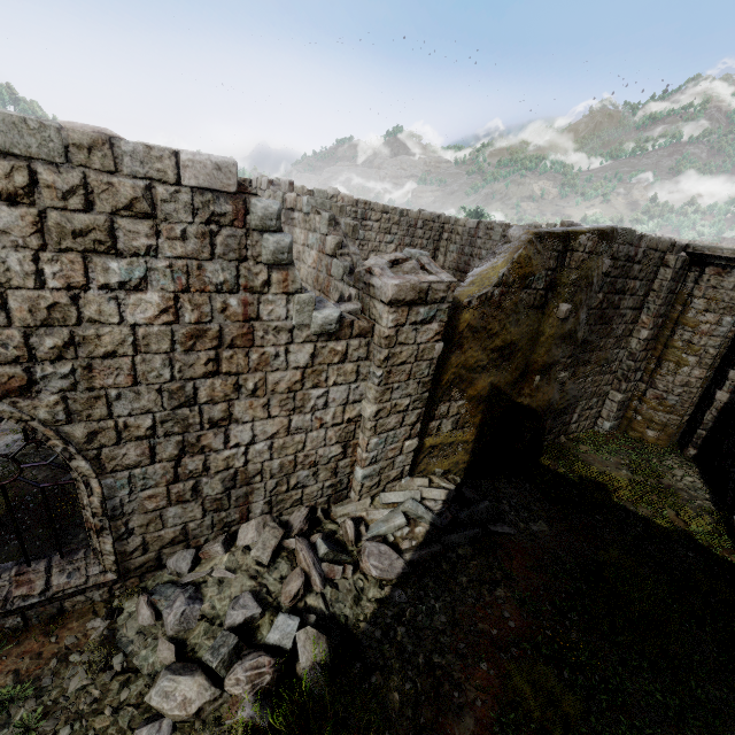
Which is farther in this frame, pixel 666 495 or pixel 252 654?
pixel 666 495

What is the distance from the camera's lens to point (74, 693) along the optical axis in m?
4.60

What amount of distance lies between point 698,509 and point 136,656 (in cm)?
1203

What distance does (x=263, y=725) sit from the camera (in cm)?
430

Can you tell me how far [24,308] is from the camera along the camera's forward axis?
391 centimetres

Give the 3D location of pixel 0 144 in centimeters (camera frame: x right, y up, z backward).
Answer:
(-335, 204, -336)

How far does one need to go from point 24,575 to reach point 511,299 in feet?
30.5

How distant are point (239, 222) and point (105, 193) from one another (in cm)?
136

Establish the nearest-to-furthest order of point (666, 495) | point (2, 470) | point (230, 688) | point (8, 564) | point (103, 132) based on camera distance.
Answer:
1. point (103, 132)
2. point (230, 688)
3. point (8, 564)
4. point (2, 470)
5. point (666, 495)

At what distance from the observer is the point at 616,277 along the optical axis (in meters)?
9.52

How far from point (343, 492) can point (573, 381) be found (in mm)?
7482

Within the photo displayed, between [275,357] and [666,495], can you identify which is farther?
[666,495]

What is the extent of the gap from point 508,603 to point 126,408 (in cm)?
669

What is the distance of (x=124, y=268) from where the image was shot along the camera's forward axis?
165 inches

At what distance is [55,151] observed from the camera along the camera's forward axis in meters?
3.55

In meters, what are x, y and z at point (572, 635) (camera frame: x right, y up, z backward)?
(3.24, -4.24, -5.80)

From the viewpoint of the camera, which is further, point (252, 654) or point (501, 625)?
point (501, 625)

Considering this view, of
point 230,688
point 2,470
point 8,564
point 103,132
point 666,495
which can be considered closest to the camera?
point 103,132

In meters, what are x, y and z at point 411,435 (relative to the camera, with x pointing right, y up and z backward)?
(0.90, -1.39, -7.49)

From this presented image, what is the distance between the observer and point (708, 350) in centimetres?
1083

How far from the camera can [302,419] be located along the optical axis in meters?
6.22

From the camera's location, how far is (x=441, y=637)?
5609mm

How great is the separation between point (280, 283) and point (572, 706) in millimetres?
6770
